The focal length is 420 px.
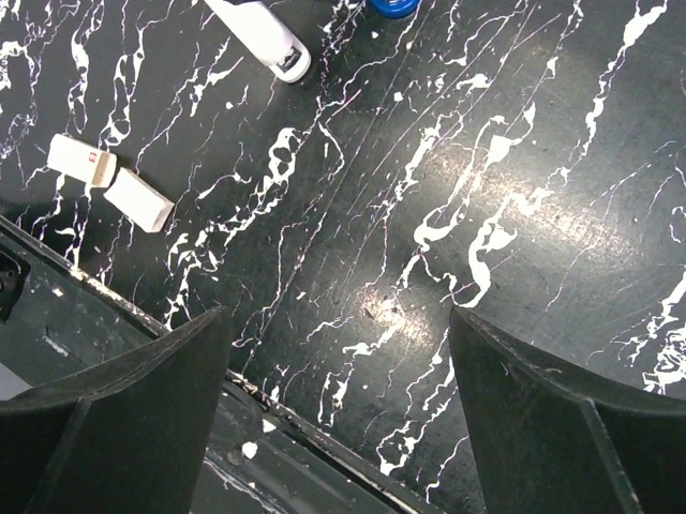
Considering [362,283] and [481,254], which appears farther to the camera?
[362,283]

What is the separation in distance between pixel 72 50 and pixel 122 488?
428 millimetres

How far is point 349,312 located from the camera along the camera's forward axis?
0.325 metres

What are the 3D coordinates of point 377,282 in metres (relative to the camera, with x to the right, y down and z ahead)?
(0.026, 0.016, 0.317)

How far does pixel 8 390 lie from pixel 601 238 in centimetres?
55.6

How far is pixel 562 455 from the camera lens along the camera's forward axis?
7.3 centimetres

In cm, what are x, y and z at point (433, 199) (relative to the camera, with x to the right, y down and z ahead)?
(6.5, -4.4, 30.2)

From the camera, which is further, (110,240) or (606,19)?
(110,240)

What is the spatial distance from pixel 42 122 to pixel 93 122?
0.059 metres

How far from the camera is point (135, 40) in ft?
1.168

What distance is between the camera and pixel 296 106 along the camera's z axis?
1.062 feet

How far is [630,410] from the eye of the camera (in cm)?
6.1

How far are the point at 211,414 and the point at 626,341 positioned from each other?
27.3 centimetres

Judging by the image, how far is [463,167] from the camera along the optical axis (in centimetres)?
29.5

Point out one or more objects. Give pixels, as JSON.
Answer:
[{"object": "stapler", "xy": [394, 5]}]

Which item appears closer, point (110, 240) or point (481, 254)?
point (481, 254)

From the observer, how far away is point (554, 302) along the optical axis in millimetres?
286

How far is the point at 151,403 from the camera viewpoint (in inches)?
3.46
